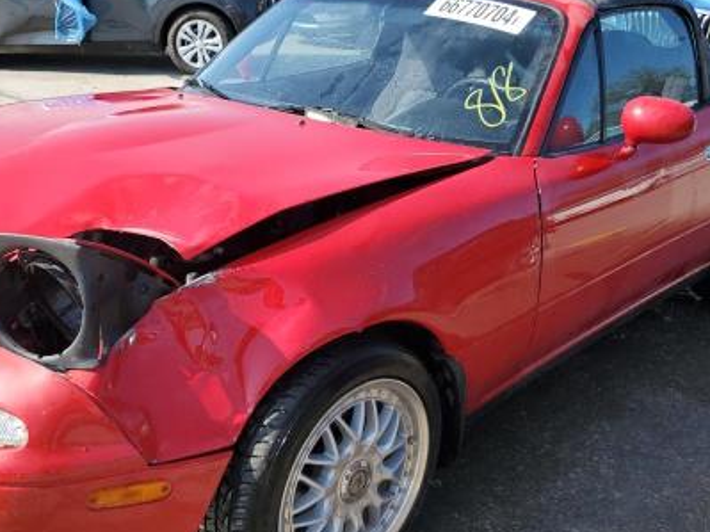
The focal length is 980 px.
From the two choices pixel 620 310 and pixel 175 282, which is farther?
pixel 620 310

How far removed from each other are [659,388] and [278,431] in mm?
2170

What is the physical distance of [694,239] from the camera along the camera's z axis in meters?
3.94

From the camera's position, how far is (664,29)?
3.89m

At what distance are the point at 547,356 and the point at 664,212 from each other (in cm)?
76

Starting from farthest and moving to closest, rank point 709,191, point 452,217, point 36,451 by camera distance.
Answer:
point 709,191, point 452,217, point 36,451

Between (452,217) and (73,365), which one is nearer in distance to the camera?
(73,365)

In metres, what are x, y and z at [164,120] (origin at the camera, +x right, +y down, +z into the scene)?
(-0.62, -0.48, 3.15)

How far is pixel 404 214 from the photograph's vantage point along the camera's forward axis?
2.60m

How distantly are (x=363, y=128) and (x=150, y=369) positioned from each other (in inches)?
53.1

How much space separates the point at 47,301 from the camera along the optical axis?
220cm

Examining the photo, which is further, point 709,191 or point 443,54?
point 709,191

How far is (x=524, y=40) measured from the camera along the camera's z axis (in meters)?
3.28

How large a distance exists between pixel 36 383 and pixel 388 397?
95 cm

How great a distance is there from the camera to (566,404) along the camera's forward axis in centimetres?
371

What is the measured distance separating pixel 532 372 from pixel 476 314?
0.56 meters

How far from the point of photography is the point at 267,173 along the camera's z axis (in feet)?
8.69

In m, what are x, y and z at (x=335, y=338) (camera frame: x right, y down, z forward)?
(-0.05, 0.17, 2.32)

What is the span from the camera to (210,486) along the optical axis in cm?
215

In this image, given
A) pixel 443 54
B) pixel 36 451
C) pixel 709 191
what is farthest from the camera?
pixel 709 191

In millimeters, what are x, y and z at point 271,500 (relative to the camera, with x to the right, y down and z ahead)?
(-191, 536, 2232)

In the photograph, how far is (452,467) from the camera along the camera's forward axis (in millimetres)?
3235

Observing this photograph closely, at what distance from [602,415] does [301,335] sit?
179cm
